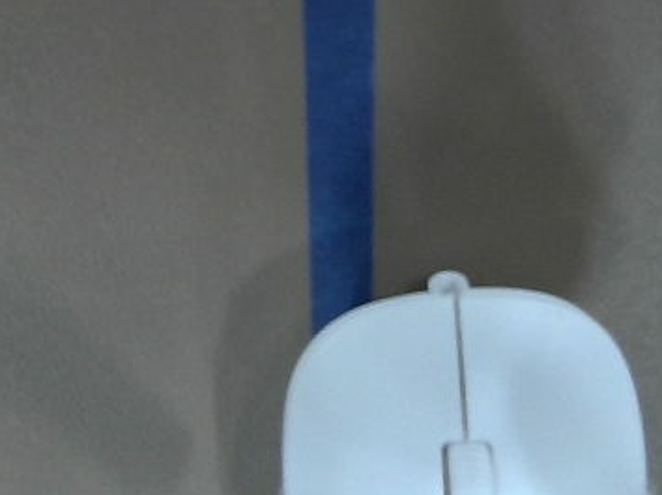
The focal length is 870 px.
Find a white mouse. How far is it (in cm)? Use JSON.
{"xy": [462, 428], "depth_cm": 12.8}
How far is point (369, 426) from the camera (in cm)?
12.8
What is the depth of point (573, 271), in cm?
14.0
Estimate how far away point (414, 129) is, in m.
0.13
